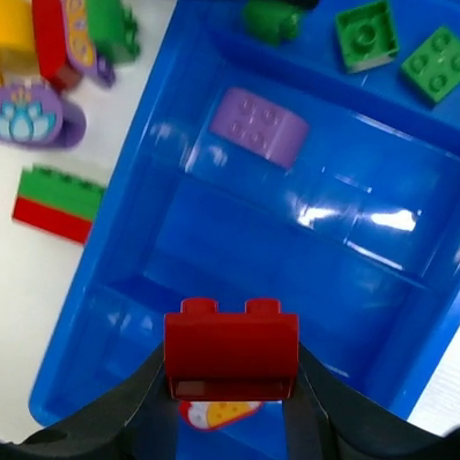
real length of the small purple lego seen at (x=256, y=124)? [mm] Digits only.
59
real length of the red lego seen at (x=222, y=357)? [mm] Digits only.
32
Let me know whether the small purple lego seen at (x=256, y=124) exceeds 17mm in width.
Yes
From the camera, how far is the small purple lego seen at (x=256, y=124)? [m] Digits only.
0.287
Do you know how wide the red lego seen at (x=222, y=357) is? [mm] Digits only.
22
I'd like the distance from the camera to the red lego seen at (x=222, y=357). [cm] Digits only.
10.9
